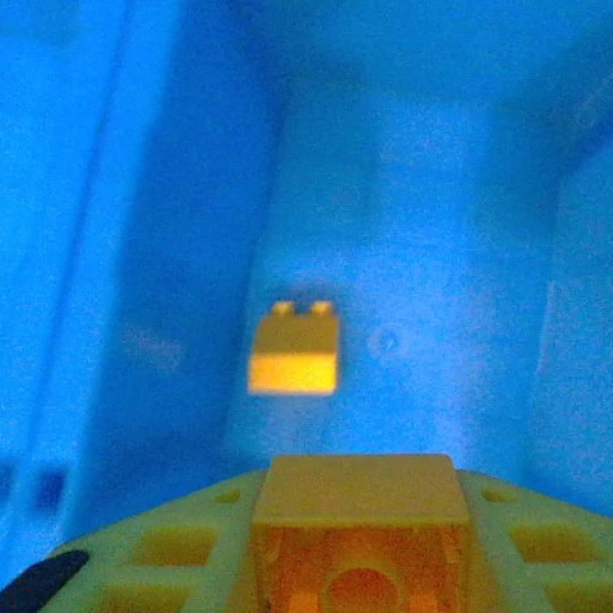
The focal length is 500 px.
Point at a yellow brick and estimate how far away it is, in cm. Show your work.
Location: (295, 351)
Endpoints: (253, 346), (339, 348)
Span in the image = √((339 − 253)² + (348 − 346)²) = 86 px
Physical span ≈ 3.2 cm
Depth = focal length × physical span / span in the image = 500 × 3.2 / 86 = 18.6 cm
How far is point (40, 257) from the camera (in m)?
0.108
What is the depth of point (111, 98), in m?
0.111
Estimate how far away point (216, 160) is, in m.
0.155
